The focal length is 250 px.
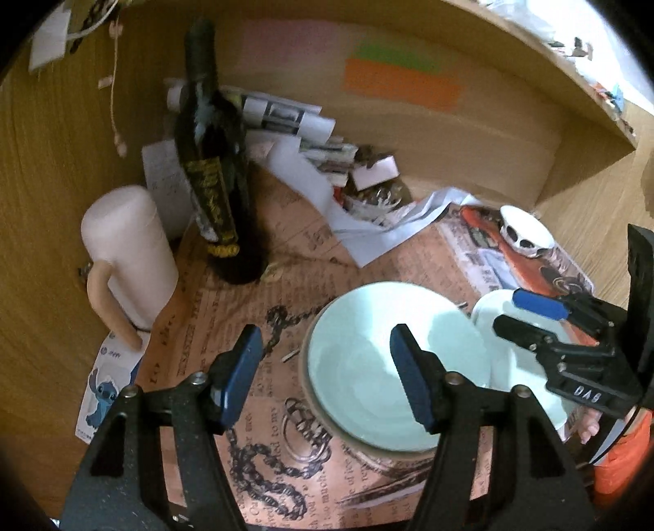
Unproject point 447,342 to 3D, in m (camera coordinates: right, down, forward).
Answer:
(0.106, 0.069, 0.195)

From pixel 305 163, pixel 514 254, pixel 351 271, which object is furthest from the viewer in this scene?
pixel 514 254

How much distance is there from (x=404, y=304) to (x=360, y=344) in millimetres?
53

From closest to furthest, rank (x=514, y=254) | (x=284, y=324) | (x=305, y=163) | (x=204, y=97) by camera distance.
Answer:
1. (x=204, y=97)
2. (x=284, y=324)
3. (x=305, y=163)
4. (x=514, y=254)

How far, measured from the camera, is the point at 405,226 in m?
0.387

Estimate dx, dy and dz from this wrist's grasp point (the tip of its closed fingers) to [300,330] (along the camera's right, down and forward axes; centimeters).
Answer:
(-2.6, 3.2, 11.5)

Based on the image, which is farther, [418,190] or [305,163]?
[418,190]

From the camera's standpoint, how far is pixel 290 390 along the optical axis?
0.637 ft

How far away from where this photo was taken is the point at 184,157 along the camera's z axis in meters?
0.181

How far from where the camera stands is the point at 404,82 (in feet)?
1.051

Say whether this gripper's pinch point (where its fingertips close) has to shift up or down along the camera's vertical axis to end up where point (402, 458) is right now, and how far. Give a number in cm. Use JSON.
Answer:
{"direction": "down", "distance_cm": 8.1}

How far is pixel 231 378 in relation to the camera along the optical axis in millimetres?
75

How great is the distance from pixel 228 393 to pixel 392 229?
352mm

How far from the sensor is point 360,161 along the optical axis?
1.183ft

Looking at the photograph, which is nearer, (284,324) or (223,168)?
(223,168)

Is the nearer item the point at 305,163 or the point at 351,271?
the point at 305,163

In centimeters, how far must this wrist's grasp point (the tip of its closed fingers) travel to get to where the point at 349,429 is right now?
6.5

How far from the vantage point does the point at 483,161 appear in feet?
1.348

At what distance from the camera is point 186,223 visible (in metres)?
0.293

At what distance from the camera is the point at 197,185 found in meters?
0.197

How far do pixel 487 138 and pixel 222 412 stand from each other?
0.553 metres

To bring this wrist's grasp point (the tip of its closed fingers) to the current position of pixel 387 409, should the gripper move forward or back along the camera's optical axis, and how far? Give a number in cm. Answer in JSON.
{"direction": "forward", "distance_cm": 4.4}

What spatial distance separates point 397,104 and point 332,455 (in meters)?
0.476

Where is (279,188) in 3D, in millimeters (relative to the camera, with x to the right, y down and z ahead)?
(-55, -88, 280)

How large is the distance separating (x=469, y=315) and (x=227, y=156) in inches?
12.55

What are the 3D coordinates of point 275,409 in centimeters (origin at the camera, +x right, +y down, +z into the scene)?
(-4.2, 12.0, 18.0)

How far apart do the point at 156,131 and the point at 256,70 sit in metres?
0.190
